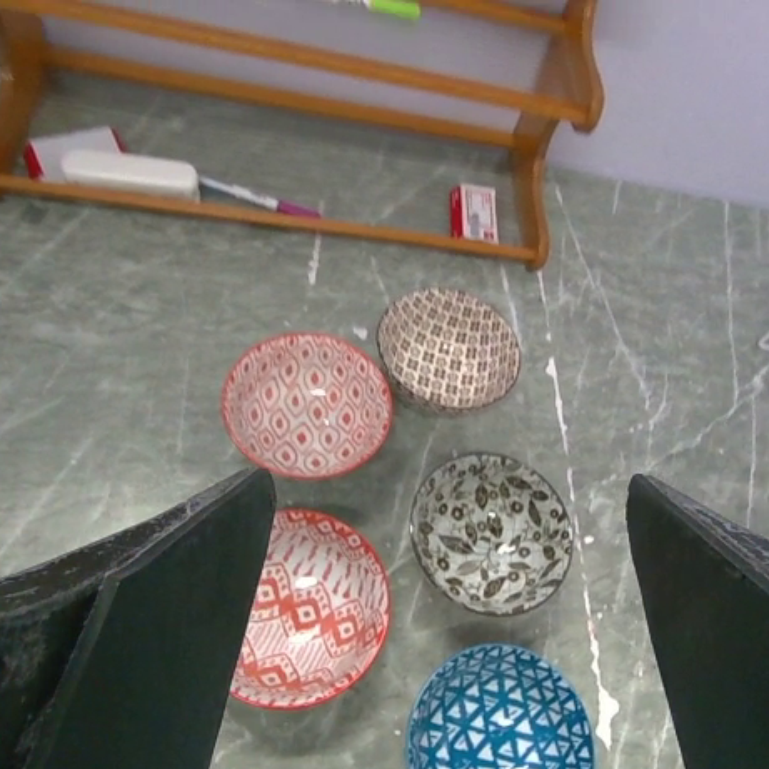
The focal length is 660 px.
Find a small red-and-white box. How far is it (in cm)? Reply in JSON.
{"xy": [472, 201], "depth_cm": 65.3}
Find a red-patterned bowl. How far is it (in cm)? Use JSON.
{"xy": [316, 633], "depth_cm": 43.0}
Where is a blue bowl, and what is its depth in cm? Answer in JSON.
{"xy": [497, 726], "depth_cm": 43.0}
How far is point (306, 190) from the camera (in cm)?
63.1
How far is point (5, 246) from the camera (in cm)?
51.9
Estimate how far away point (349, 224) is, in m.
0.595
